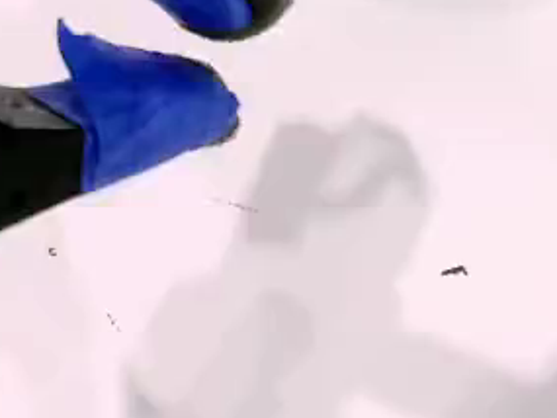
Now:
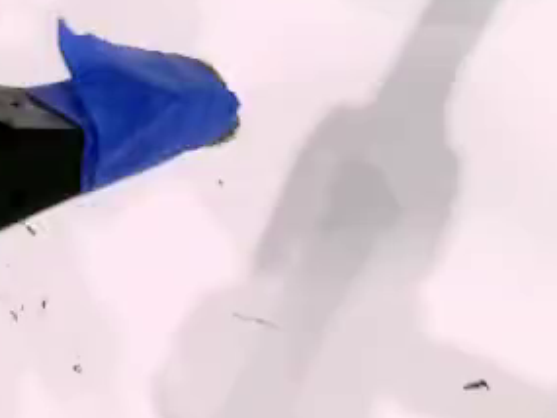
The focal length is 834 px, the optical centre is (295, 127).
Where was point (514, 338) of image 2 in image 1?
[496, 334]
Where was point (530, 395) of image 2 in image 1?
[506, 393]
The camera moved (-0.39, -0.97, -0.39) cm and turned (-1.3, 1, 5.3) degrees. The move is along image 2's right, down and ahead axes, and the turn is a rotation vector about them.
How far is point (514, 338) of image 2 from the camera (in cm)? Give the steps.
Same point in image 1: (496, 334)
Lens distortion: too large to triangulate
Depth by eye ≈ 16.6 cm
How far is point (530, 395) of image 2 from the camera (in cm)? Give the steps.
Same point in image 1: (506, 393)
Lens distortion: too large to triangulate
Depth by eye ≈ 16.3 cm
